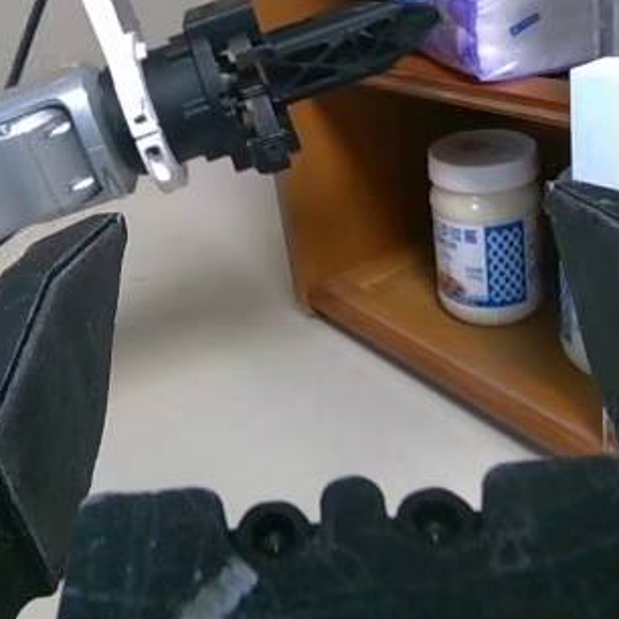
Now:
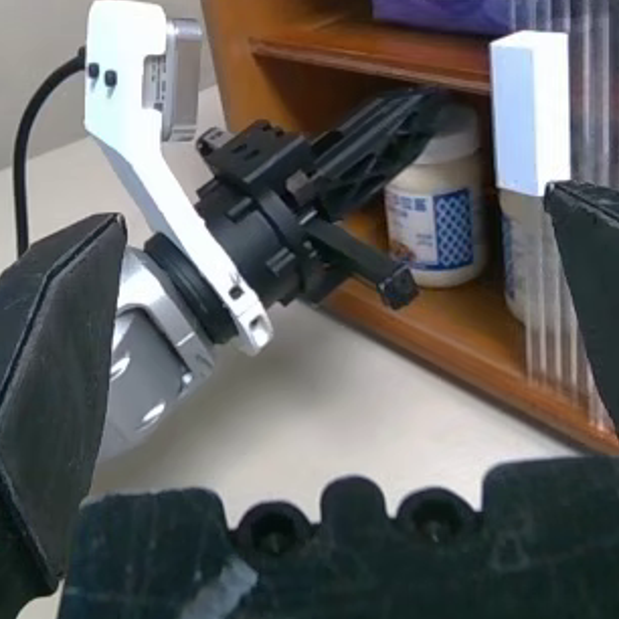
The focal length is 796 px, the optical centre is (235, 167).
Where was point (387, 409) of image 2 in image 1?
[427, 456]
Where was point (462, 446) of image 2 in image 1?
hidden
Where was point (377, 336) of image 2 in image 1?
[419, 374]
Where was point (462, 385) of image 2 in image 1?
[510, 433]
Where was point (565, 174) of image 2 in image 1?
out of view
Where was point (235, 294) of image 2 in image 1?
moved
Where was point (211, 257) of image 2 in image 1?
moved
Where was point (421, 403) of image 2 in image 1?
[465, 451]
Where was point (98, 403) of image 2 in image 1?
on the gripper
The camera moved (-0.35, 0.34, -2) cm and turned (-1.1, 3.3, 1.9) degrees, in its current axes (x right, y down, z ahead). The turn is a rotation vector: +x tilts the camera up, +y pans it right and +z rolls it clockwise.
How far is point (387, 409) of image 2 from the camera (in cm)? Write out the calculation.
Match in image 1: (427, 456)
Lens distortion: small
Without the rotation = (427, 456) rotated by (1.1, -3.3, -1.9) degrees = (387, 430)
Parallax in y = 430 - 409 = 21 px
Pixels from centre = 430 - 167 = 263 px
Depth = (focal length · move down - pixels from centre · move ahead) / parallax = (796 · 0.34 - 263 · (-2)) / 21 = (270.64 - (-526)) / 21 = 796.64 / 21 = 37.9 cm
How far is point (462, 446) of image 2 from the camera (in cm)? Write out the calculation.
Match in image 1: hidden, so can't triangulate
Estimated depth ≈ 35.6 cm
